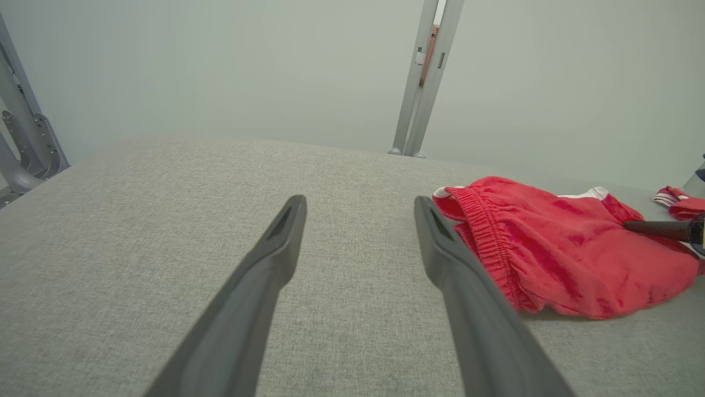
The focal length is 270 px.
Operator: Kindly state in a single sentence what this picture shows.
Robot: The picture shows a robotic gripper above a grey fabric-covered surface on which a red garment with white trim is lying.
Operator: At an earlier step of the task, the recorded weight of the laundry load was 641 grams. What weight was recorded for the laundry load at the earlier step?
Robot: The recorded weight was 641 grams.
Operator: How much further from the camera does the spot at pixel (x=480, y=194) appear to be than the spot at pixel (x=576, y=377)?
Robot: ~6.9 centimetres
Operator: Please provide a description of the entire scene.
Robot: Two dark grey gripper fingers extend over a surface covered in light grey fabric, with a red garment that has an elastic band and white trim lying to the right. A dark, pointed tool or gripper tip touches the garment from the right edge, where another red and white item is partly visible. Pale panels and metal framing stand in the background.
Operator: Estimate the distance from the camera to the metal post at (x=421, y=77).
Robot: ~66.4 centimetres
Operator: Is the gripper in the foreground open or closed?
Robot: The gripper is open.
